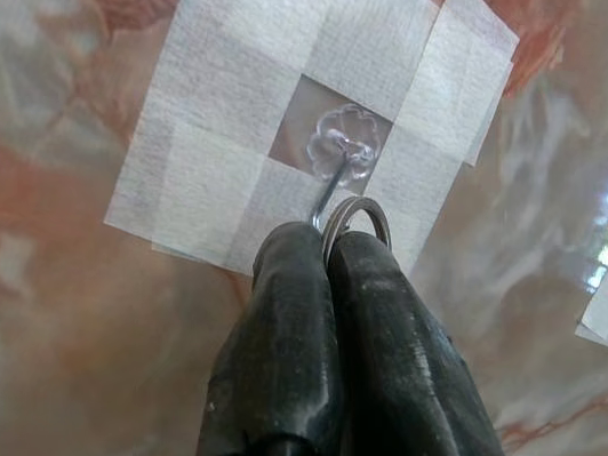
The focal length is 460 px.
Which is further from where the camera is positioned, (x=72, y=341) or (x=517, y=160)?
(x=517, y=160)

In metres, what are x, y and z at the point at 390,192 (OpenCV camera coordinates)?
(0.027, -0.011, 0.145)

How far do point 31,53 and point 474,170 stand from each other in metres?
0.13

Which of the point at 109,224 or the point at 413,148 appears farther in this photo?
the point at 413,148

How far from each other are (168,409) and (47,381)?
0.04 m

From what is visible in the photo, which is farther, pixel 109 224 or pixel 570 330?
pixel 570 330

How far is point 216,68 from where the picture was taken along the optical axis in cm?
11.1

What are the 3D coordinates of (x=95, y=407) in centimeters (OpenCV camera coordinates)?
(-5.8, 5.0, 12.7)

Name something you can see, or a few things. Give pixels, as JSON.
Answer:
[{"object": "clear plastic hook", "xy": [342, 150]}]

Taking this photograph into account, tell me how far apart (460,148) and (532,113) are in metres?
0.03

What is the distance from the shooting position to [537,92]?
159 mm

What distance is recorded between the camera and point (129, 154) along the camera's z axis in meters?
0.11

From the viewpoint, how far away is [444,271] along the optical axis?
16.6 cm

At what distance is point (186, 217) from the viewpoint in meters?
0.12

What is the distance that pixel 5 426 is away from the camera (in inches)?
4.62

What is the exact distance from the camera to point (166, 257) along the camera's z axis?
0.397 feet

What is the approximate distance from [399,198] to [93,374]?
103mm

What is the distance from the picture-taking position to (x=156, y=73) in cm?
10.6
